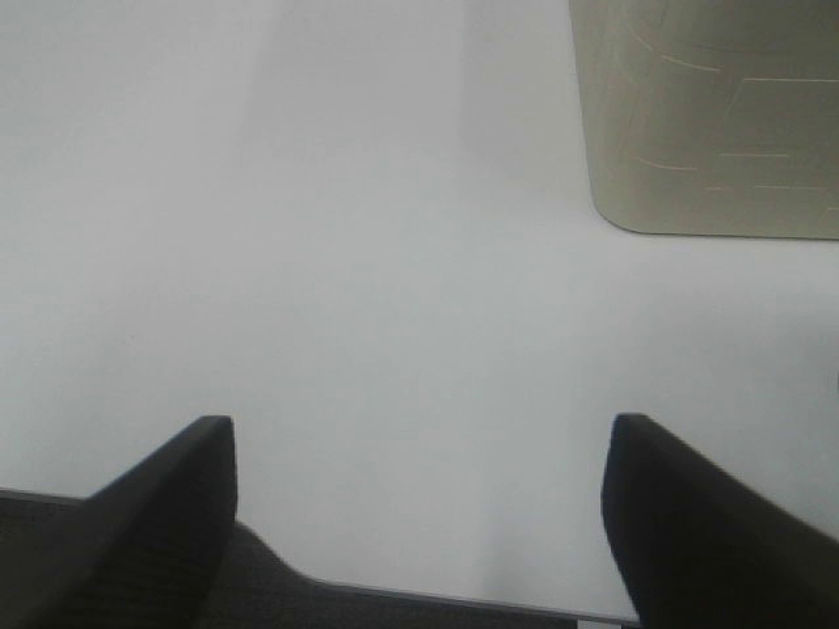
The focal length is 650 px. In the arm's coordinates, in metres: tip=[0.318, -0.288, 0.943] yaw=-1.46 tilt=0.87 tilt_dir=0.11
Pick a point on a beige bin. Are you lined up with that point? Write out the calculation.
Beige bin: pixel (708, 118)
Going straight down, the gripper lands at: (407, 577)
Gap right in the picture ≈ 0.146 m
Gap up in the picture ≈ 0.200 m
Picture right, in the arm's axes = (cos(yaw), sin(yaw)) = (cos(-1.46), sin(-1.46)) = (0.111, -0.994)
Picture up, in the arm's axes = (-sin(yaw), cos(yaw)) = (0.994, 0.111)
Move = gap right × picture right + gap up × picture up = 0.146 × (0.111, -0.994) + 0.200 × (0.994, 0.111) = (0.215, -0.123) m
Goal = tip + move = (0.318, -0.288) + (0.215, -0.123) = (0.533, -0.411) m
Distance to move = √(0.215² + (-0.123)²) = 0.248 m
Lined up (within 0.02 m)? 0.248 ≥ 0.02, so no
